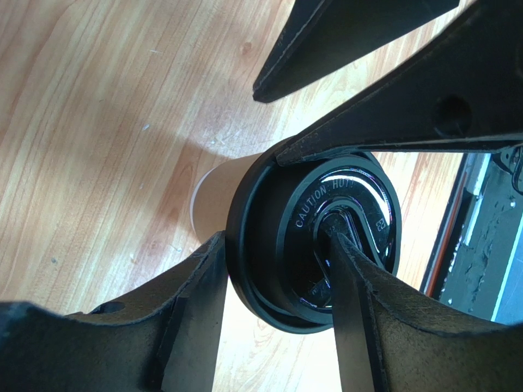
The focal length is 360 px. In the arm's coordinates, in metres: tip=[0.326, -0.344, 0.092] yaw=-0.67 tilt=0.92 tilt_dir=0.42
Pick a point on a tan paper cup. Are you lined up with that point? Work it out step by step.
Tan paper cup: at (214, 198)
Where the gripper would land if lowered straight down: (278, 244)
Offset right in the image ≈ -0.012 m
Offset up in the image ≈ 0.016 m
Image right, in the arm's axes = (cos(yaw), sin(yaw)) = (cos(-0.67), sin(-0.67)) = (0.784, -0.621)
Image up, in the arm's axes = (-sin(yaw), cos(yaw)) = (0.621, 0.784)
Move = offset right × image right + offset up × image up = -0.012 × (0.784, -0.621) + 0.016 × (0.621, 0.784) = (0.001, 0.020) m
Goal = tip + move = (0.326, -0.344) + (0.001, 0.020) = (0.327, -0.324) m
Length of the move = √(0.001² + 0.020²) = 0.02002 m
Lined up (within 0.02 m)? 0.02002 ≥ 0.02, so no
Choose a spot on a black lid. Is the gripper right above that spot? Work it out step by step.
Black lid: at (311, 237)
Where the gripper would land if lowered straight down: (278, 244)
Offset right in the image ≈ 0.004 m
Offset up in the image ≈ 0.006 m
Image right, in the arm's axes = (cos(yaw), sin(yaw)) = (cos(-0.67), sin(-0.67)) = (0.784, -0.621)
Image up, in the arm's axes = (-sin(yaw), cos(yaw)) = (0.621, 0.784)
Move = offset right × image right + offset up × image up = 0.004 × (0.784, -0.621) + 0.006 × (0.621, 0.784) = (0.007, 0.002) m
Goal = tip + move = (0.326, -0.344) + (0.007, 0.002) = (0.333, -0.342) m
Length of the move = √(0.007² + 0.002²) = 0.007 m
Lined up (within 0.02 m)? 0.007 < 0.02, so yes
